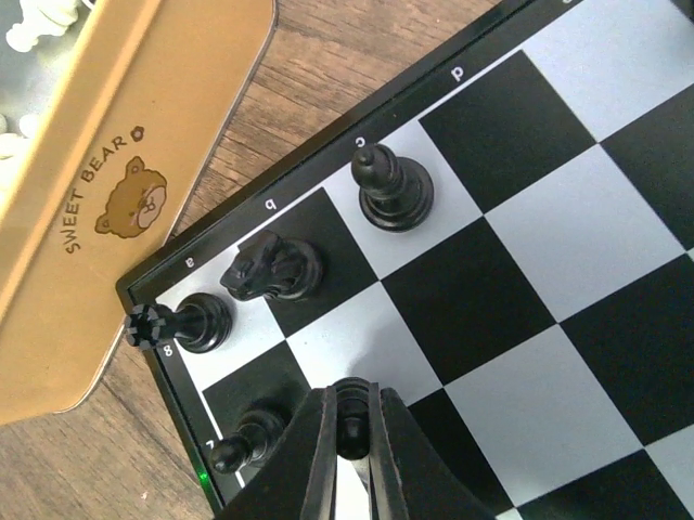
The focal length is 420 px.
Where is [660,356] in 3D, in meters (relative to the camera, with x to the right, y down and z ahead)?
(0.070, 0.022, 0.093)

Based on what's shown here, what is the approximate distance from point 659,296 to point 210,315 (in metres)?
0.112

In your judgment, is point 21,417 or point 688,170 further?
point 21,417

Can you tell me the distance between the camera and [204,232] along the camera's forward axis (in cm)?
13.0

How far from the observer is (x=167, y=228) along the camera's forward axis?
0.492ft

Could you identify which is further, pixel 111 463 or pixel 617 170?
pixel 111 463

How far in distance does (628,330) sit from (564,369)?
0.017 metres

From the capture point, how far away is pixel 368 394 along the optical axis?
0.310ft

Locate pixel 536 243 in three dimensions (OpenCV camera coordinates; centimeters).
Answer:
(4.7, -0.4, 10.3)

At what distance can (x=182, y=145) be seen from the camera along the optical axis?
0.453 ft

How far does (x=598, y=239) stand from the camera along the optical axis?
0.099 meters

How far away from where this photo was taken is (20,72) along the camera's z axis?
0.179 metres

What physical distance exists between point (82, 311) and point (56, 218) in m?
0.037

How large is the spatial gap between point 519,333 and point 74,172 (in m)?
0.121

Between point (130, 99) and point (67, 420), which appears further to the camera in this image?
point (67, 420)

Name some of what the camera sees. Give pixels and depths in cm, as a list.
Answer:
- board (564, 207): 10.2 cm
- bishop (390, 195): 9.3 cm
- black rook (182, 321): 11.0 cm
- knight (272, 270): 10.0 cm
- pawn (247, 439): 10.6 cm

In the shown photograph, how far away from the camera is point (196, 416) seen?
0.412 feet

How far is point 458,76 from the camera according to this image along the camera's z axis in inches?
4.43
